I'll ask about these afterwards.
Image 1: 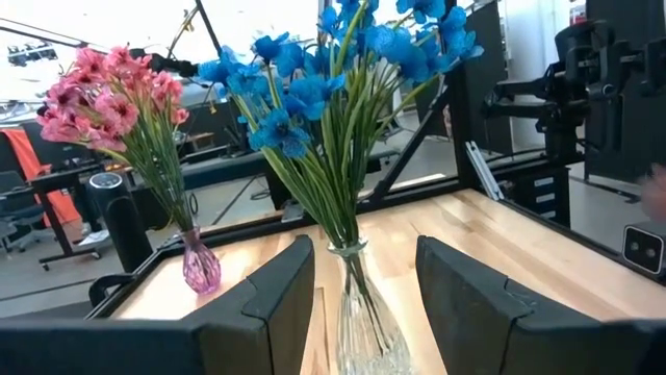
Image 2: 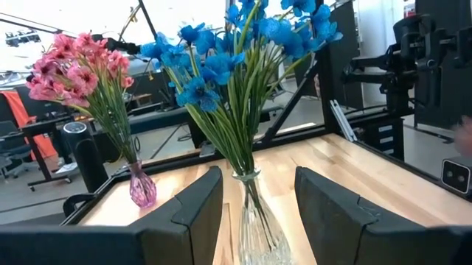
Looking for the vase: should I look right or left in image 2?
Left

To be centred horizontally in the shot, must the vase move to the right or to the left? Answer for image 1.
Right

